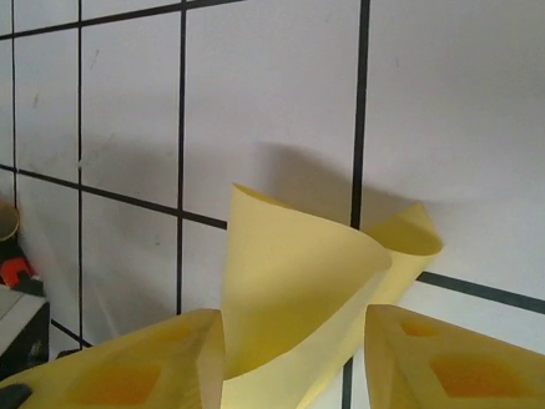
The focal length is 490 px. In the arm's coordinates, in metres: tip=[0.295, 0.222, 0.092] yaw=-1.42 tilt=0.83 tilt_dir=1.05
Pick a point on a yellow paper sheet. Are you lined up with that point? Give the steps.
Yellow paper sheet: at (302, 273)
Going straight down, the gripper lands at: (457, 261)
Gap right in the image ≈ -0.045 m
Gap up in the image ≈ -0.006 m
Image right, in the arm's axes = (cos(yaw), sin(yaw)) = (cos(-1.42), sin(-1.42)) = (0.150, -0.989)
Image up, in the arm's axes = (-sin(yaw), cos(yaw)) = (0.989, 0.150)
Move = gap right × image right + gap up × image up = -0.045 × (0.150, -0.989) + (-0.006) × (0.989, 0.150) = (-0.013, 0.044) m
Target = tip + move = (0.295, 0.222) + (-0.013, 0.044) = (0.282, 0.266) m
Distance to move = √((-0.013)² + 0.044²) = 0.046 m
Lined up (within 0.02 m)? 0.046 ≥ 0.02, so no
